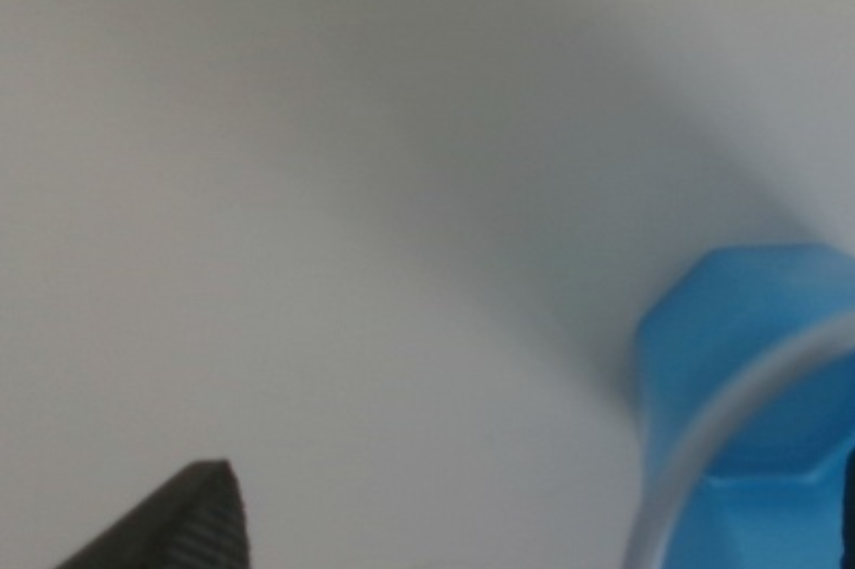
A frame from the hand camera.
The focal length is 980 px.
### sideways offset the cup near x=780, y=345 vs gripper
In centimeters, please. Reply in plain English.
Should be 4.3 cm right.

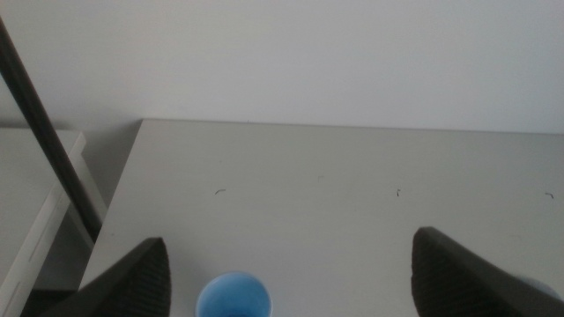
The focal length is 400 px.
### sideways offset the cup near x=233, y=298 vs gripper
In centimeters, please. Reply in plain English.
Should be 5.3 cm left.

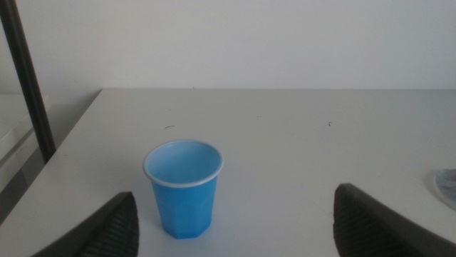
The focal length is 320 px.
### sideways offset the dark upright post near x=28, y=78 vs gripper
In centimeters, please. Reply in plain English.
Should be 25.1 cm left.

